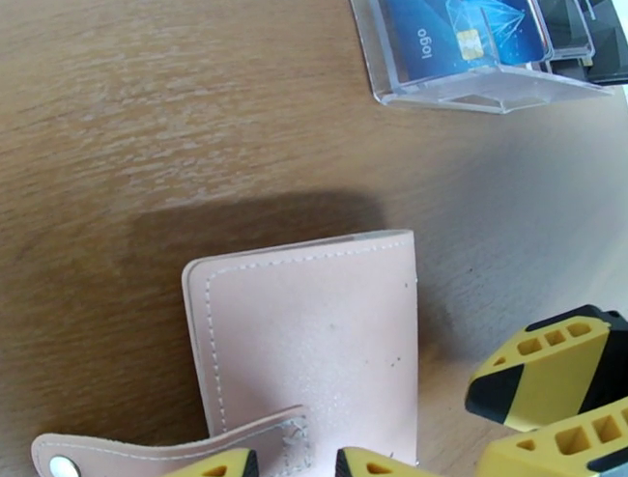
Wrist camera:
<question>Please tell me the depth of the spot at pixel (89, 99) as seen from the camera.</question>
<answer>The camera is 3.6in from the spot at pixel (89, 99).</answer>
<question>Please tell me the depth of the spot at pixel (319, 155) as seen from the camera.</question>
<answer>The camera is 5.0in from the spot at pixel (319, 155).</answer>
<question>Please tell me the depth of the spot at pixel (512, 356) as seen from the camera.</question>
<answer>The camera is 5.2in from the spot at pixel (512, 356).</answer>
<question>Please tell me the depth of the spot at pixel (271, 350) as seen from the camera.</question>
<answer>The camera is 4.0in from the spot at pixel (271, 350).</answer>
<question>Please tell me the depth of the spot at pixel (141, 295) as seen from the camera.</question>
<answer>The camera is 3.9in from the spot at pixel (141, 295).</answer>
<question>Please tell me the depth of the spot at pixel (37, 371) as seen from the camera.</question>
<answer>The camera is 3.2in from the spot at pixel (37, 371).</answer>
